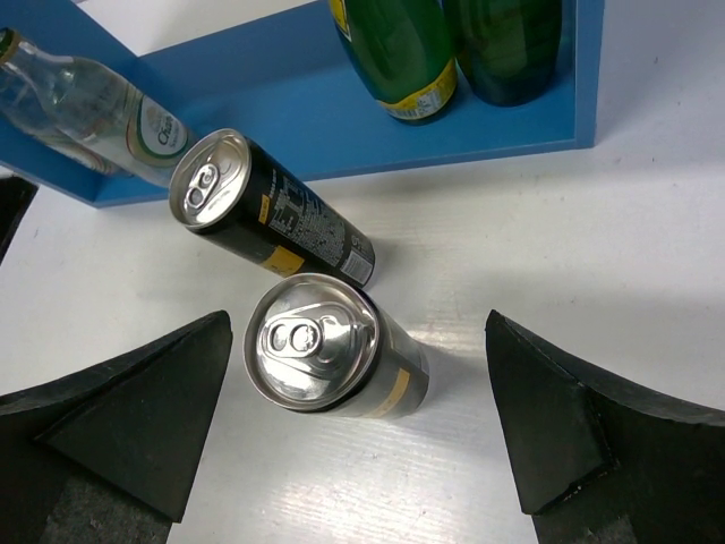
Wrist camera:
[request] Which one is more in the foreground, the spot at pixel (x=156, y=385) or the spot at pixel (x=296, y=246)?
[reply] The spot at pixel (x=156, y=385)
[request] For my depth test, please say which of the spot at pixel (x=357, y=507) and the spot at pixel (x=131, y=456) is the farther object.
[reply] The spot at pixel (x=357, y=507)
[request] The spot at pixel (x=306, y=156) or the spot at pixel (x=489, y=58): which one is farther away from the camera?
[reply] The spot at pixel (x=306, y=156)
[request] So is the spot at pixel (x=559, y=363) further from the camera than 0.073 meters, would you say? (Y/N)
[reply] Y
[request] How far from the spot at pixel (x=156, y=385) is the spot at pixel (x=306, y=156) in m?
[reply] 0.311 meters
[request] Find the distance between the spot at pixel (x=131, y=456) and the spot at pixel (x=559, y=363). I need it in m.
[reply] 0.093 meters
